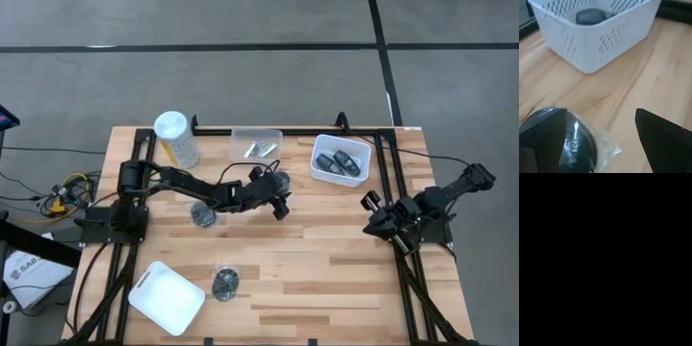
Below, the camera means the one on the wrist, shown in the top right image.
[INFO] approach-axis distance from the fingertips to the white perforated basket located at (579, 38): 111 mm.
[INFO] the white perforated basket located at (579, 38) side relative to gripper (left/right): Left.
